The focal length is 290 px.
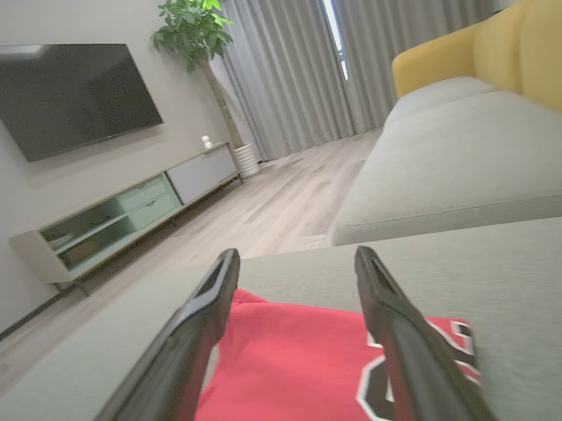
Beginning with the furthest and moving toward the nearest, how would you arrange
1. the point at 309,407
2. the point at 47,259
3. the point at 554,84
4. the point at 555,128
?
1. the point at 47,259
2. the point at 554,84
3. the point at 555,128
4. the point at 309,407

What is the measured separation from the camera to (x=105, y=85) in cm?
238.0

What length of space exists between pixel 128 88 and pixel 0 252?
1.58 m

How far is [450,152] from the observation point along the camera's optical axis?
25.64 inches

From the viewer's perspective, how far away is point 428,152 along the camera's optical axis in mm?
704

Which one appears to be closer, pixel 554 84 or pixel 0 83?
pixel 554 84

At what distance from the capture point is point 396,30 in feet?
9.72

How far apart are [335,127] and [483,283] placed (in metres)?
3.58

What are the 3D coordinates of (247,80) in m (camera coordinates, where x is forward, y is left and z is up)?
(3.832, 0.418, 1.648)

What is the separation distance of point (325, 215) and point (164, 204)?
139.7 cm

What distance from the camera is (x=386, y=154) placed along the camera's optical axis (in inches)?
34.37

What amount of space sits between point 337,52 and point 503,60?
89.61 inches

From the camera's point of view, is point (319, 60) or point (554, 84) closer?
point (554, 84)

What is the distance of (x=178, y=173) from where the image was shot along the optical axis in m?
2.49

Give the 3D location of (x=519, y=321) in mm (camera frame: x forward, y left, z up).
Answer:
(202, -182, -84)

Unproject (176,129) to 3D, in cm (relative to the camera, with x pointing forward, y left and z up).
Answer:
(299.0, 104.0, 80.4)

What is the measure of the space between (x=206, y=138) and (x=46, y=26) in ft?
4.85

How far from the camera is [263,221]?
73.33 inches

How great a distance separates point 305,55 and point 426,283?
11.998 feet

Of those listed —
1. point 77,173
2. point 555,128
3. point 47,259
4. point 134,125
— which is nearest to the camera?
point 555,128

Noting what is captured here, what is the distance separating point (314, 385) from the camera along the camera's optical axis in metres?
0.18

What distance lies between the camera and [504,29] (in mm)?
1265

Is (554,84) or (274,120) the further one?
(274,120)
